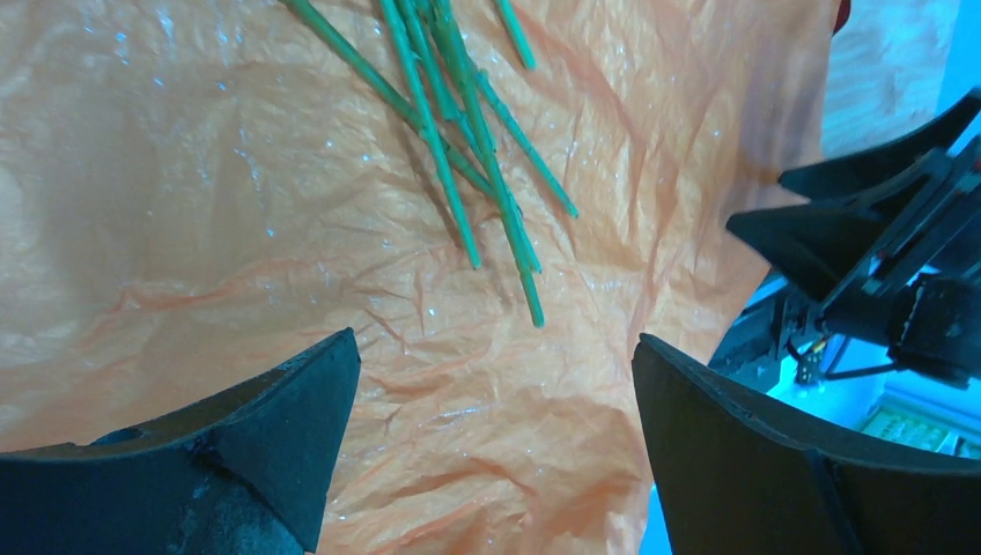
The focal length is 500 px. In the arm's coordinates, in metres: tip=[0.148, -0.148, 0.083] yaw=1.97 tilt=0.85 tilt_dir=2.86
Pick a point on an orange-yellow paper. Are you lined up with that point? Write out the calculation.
Orange-yellow paper: at (222, 205)
Where the gripper would land if it went straight down: (392, 285)
Gap right in the image ≈ -0.058 m
Gap up in the image ≈ 0.037 m
Image right, in the arm's axes = (cos(yaw), sin(yaw)) = (cos(1.97), sin(1.97)) = (-0.389, 0.921)
Image up, in the arm's axes = (-sin(yaw), cos(yaw)) = (-0.921, -0.389)
Move = gap right · image right + gap up · image up = -0.058 · (-0.389, 0.921) + 0.037 · (-0.921, -0.389) = (-0.012, -0.068) m
Goal = tip + move = (0.148, -0.148) + (-0.012, -0.068) = (0.136, -0.216) m
Length of the move = √((-0.012)² + (-0.068)²) = 0.069 m
Lined up (within 0.02 m)? 0.069 ≥ 0.02, so no
